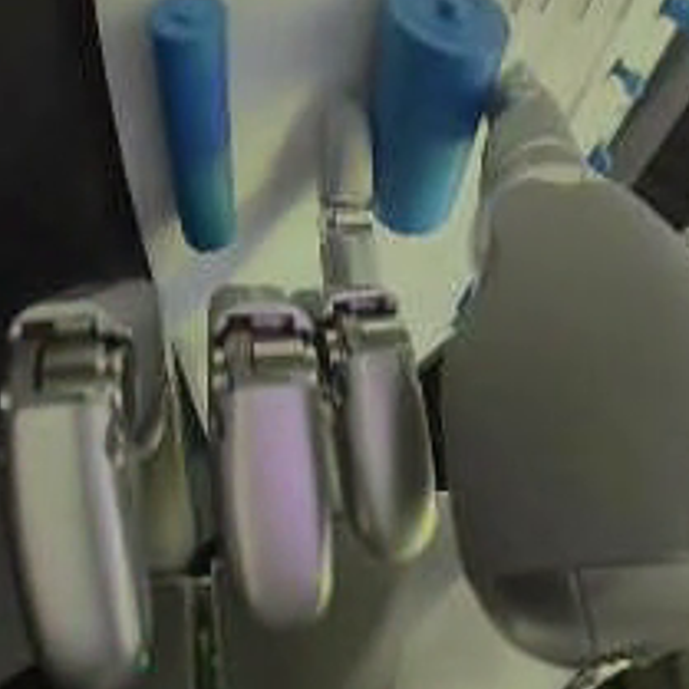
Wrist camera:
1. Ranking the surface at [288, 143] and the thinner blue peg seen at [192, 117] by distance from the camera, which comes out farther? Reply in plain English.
From the camera's viewpoint, the farther of the surface at [288, 143] and the thinner blue peg seen at [192, 117] is the surface at [288, 143].
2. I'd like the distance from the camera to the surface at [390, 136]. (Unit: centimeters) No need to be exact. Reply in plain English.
The surface at [390, 136] sits 12 cm from the camera.
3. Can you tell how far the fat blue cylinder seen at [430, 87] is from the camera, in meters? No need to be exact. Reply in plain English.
In this image, the depth of the fat blue cylinder seen at [430, 87] is roughly 0.10 m.
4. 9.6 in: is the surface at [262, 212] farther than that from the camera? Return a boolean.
False
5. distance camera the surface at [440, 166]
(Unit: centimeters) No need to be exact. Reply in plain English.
Along the camera's viewing axis, the surface at [440, 166] is 12 cm out.
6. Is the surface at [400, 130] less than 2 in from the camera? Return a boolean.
False
